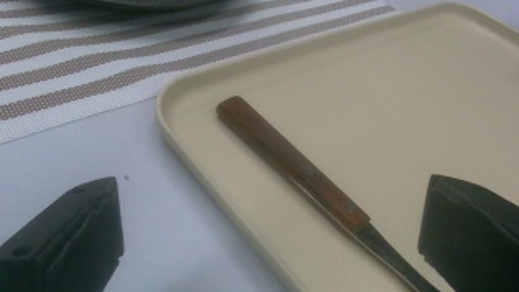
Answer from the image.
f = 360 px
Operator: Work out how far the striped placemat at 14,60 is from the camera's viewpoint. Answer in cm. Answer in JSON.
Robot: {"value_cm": 20.4}
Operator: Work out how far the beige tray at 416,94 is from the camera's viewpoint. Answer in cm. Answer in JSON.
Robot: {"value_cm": 26.2}
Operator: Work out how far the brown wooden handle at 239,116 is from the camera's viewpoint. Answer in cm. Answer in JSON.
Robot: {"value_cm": 19.5}
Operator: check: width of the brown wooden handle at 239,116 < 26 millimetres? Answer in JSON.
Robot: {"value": true}
